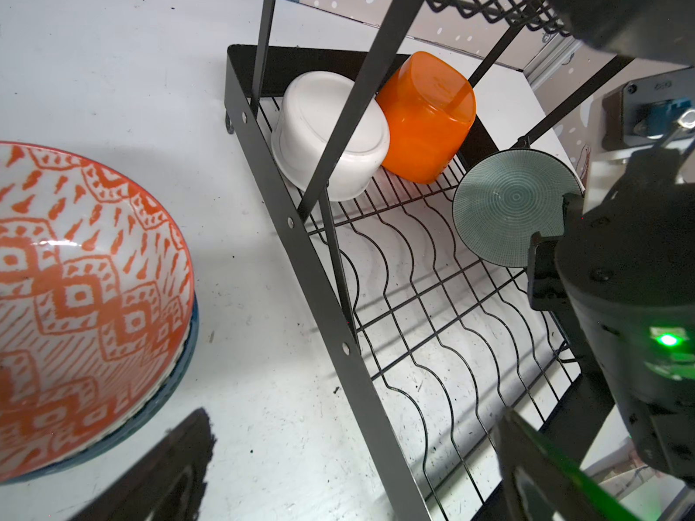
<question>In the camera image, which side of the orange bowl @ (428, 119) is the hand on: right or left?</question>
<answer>left</answer>
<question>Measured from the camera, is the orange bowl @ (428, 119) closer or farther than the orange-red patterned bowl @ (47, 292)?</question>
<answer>farther</answer>
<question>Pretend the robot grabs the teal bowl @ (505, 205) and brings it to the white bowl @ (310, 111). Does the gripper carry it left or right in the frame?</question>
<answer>left</answer>
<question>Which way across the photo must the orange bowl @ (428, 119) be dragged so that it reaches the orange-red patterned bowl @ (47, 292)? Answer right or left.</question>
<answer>left</answer>
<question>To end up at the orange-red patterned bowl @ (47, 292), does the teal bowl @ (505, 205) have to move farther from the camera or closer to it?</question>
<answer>closer</answer>
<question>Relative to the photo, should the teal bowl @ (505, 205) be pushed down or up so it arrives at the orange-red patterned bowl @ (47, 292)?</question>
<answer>down</answer>
